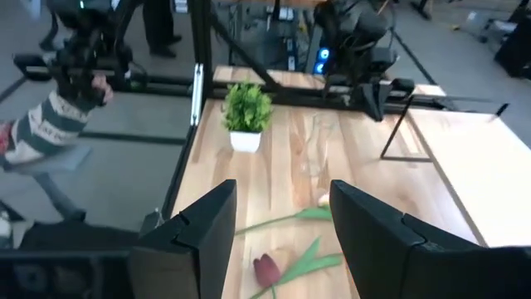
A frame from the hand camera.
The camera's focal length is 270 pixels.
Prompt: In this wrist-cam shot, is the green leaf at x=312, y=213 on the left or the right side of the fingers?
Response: Right

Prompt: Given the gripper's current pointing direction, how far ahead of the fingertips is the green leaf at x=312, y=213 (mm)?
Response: 347 millimeters

